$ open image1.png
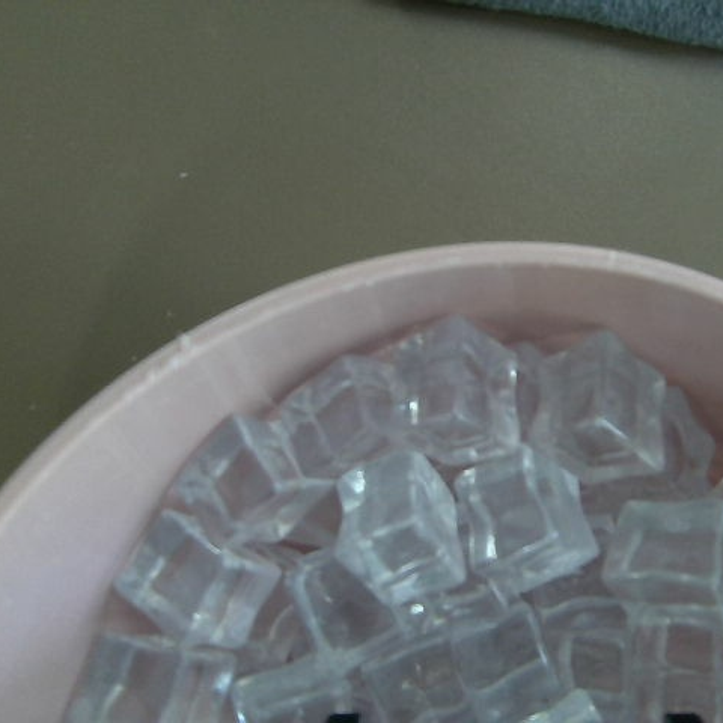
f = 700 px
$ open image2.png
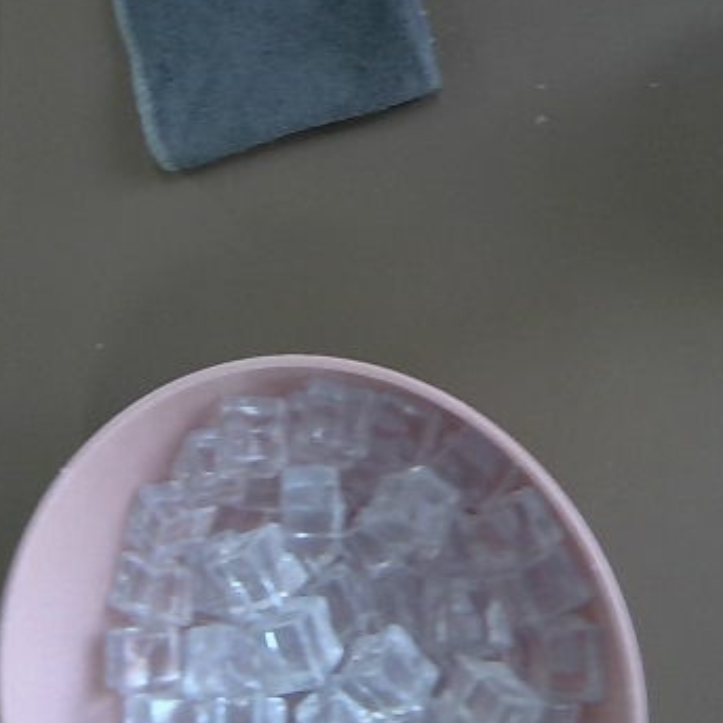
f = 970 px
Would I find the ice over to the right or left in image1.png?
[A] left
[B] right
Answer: A
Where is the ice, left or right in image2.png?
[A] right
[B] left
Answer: B
